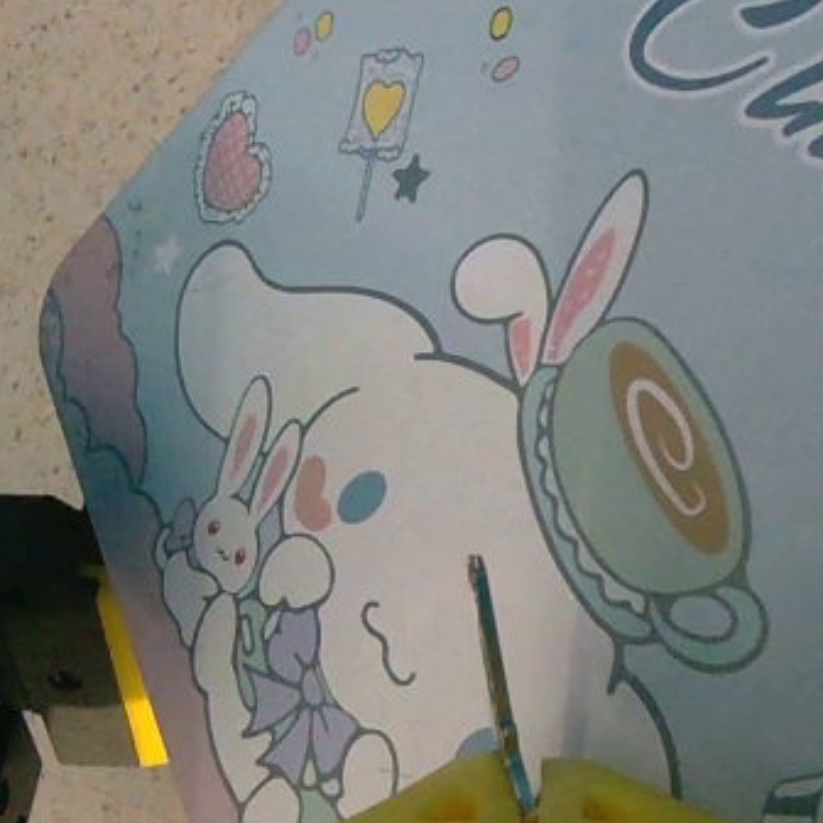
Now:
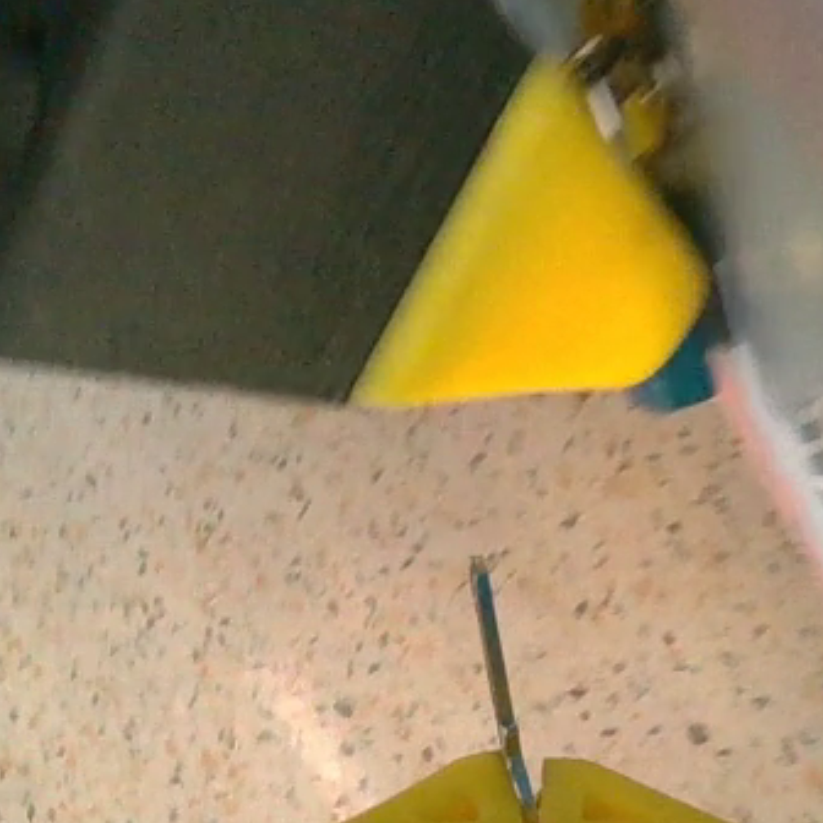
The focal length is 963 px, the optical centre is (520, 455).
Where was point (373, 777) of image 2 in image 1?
out of view
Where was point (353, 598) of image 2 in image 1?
out of view
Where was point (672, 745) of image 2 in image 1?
out of view
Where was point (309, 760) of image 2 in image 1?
out of view
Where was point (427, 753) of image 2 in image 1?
out of view
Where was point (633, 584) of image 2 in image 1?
out of view
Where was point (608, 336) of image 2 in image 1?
out of view
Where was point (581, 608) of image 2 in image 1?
out of view
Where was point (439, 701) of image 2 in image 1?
out of view
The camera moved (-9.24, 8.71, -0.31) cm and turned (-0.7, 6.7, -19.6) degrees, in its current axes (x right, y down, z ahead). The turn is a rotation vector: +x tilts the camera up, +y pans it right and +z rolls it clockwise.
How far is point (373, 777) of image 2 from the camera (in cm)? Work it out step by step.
Same point in image 1: out of view, so can't triangulate
Estimated depth ≈ 18.6 cm
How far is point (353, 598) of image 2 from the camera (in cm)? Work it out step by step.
Same point in image 1: out of view, so can't triangulate
Estimated depth ≈ 19.8 cm
